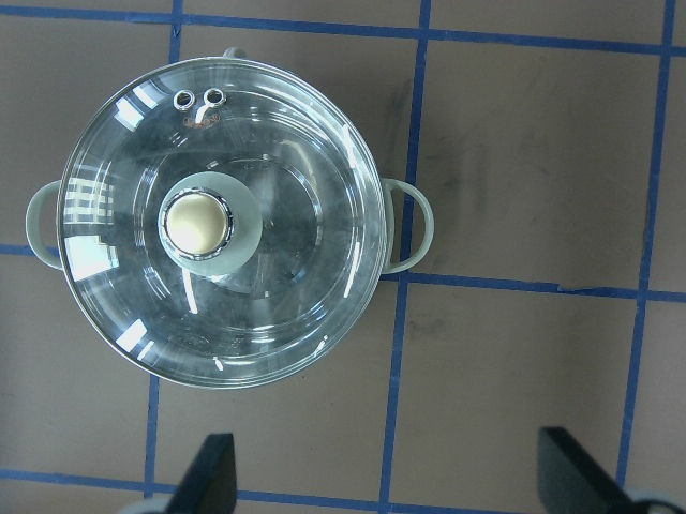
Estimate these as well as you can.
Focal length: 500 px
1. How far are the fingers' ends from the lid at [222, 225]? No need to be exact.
0.18 meters.
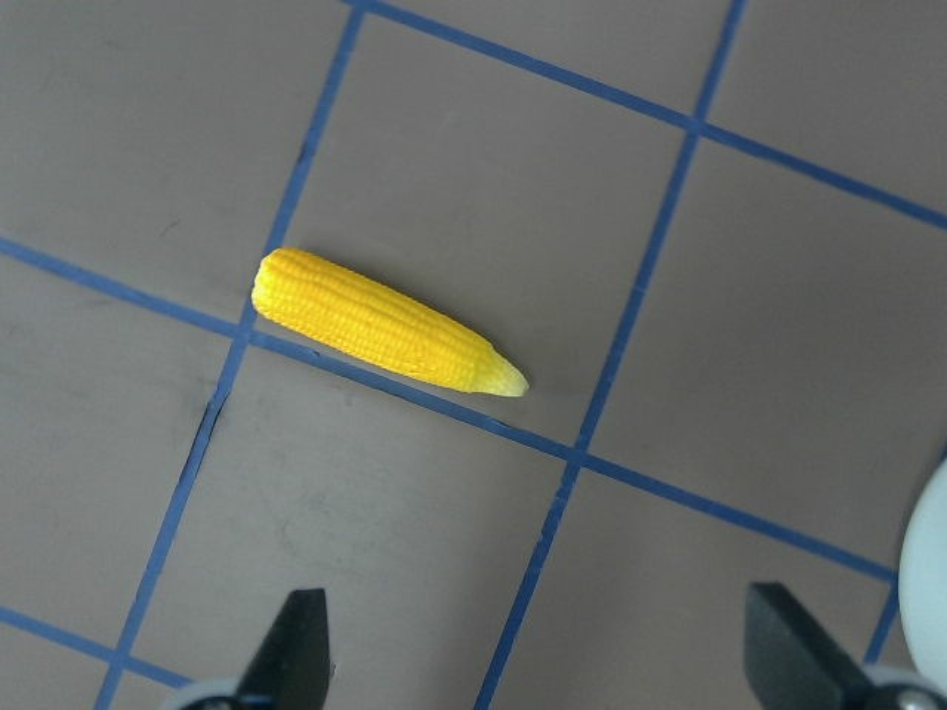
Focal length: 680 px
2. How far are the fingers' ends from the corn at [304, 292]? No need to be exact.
0.30 meters.
